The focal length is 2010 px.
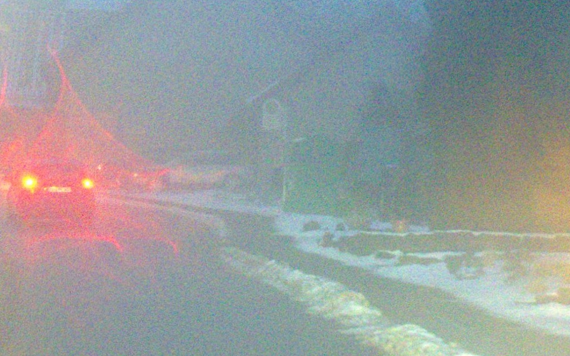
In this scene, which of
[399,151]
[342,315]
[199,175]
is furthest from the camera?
[199,175]

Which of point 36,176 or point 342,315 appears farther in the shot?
point 36,176

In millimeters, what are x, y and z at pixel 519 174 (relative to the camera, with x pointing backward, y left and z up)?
(-39212, -4577, 71)

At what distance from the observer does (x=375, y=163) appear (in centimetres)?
5254

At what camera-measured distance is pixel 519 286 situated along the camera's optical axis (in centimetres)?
2391

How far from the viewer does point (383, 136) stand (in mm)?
52848

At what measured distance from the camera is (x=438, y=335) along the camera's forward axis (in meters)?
17.1

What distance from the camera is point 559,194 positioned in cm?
3900

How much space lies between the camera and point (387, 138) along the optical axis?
53.0m

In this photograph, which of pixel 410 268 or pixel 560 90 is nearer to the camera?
pixel 410 268

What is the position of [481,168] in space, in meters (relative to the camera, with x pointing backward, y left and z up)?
(-39.40, -3.86, 0.20)

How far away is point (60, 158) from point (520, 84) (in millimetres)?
10853

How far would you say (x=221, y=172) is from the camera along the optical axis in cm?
7077

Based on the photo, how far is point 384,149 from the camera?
52841mm

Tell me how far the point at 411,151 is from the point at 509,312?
1221 inches

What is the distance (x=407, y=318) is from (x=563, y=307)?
194 cm

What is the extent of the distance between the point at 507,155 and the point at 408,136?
13.7 m

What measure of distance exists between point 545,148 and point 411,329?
2202cm

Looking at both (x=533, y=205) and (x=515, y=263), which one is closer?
(x=515, y=263)

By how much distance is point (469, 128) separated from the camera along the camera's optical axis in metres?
39.5

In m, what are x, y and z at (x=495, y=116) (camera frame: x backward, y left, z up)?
(-39.21, -4.10, 1.20)

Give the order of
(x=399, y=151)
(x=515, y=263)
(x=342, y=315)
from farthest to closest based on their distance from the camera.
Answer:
(x=399, y=151) > (x=515, y=263) > (x=342, y=315)

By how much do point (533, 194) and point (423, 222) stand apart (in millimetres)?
8212
